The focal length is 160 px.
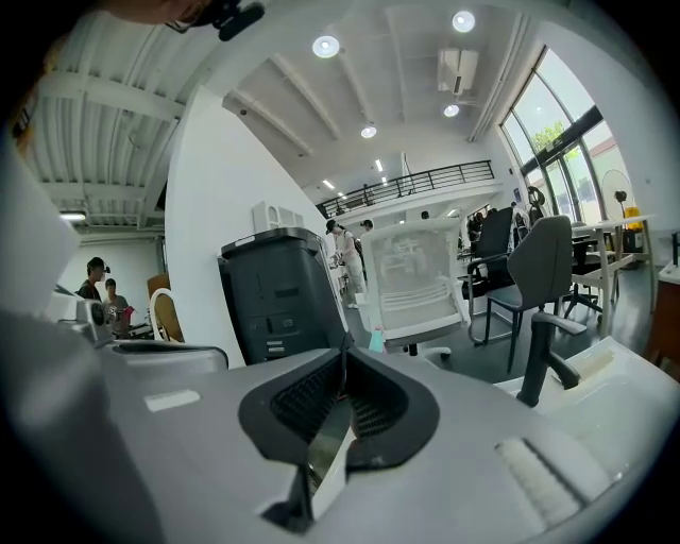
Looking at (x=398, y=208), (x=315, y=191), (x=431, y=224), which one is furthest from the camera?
(x=315, y=191)

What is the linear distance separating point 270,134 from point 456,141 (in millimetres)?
6046

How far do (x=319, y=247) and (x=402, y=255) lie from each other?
1.576 feet

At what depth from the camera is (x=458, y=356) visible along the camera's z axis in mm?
861

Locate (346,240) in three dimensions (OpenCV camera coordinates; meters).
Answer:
(0.075, -0.447, 2.467)

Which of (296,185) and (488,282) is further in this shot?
(296,185)

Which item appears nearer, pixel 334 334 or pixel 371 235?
pixel 371 235

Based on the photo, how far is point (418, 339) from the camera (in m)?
0.636

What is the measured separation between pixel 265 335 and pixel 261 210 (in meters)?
1.830

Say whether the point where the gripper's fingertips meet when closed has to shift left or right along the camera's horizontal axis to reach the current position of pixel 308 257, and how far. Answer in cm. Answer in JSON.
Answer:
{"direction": "left", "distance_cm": 16.8}

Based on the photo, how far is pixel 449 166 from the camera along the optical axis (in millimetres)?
3993

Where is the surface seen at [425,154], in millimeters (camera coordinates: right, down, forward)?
(2747, -3784, 4275)

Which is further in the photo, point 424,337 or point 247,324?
point 247,324

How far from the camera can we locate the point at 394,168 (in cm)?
502.4

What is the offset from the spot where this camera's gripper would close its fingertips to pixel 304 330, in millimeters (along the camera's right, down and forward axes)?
(-180, 253, 648)

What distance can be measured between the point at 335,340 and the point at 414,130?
6247 mm

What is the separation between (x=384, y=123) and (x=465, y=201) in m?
3.598

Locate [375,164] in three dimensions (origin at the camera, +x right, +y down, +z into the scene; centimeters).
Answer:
(120.3, -378.3, 510.6)

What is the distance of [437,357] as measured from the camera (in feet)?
2.970

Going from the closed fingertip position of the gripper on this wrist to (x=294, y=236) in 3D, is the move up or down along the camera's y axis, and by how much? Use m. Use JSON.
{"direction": "up", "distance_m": 0.216}

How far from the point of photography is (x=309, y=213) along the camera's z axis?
141.07 inches

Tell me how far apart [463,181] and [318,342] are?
228.33 inches

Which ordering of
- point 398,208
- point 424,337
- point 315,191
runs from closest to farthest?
1. point 424,337
2. point 398,208
3. point 315,191

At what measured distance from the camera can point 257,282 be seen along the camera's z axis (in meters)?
0.766

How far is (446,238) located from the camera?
602mm

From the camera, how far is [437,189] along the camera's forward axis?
411.2cm

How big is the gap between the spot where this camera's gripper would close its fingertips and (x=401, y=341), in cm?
65.2
